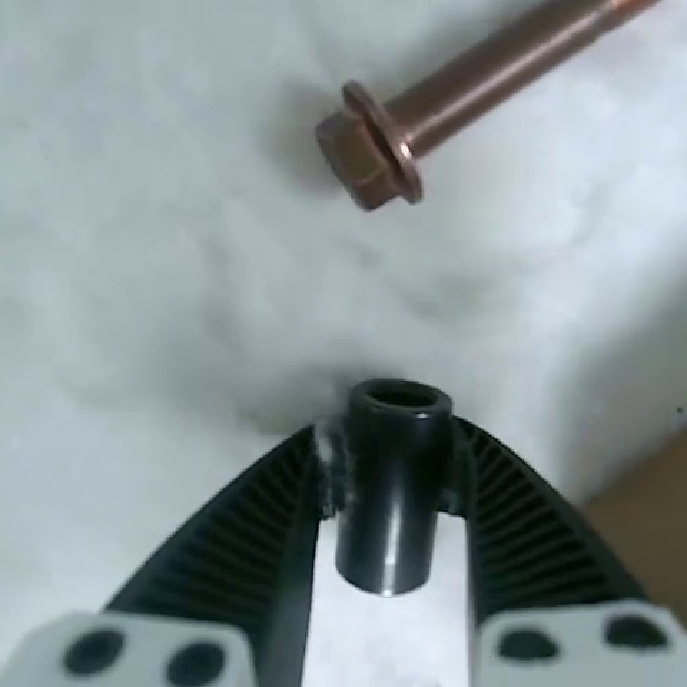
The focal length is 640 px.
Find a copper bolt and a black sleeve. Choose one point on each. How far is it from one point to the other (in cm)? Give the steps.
Copper bolt: at (411, 122), depth ≈ 11.7 cm
Black sleeve: at (394, 504), depth ≈ 12.3 cm
Gap across the image ≈ 7.1 cm
Depth gap = 12.3 - 11.7 = 0.6 cm
Total distance = sqrt(gap across the image^2 + depth gap^2) = sqrt(7.1^2 + 0.6^2) = 7.1 cm
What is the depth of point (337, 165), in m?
0.12
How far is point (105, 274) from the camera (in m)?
0.13
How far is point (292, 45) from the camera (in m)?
0.12
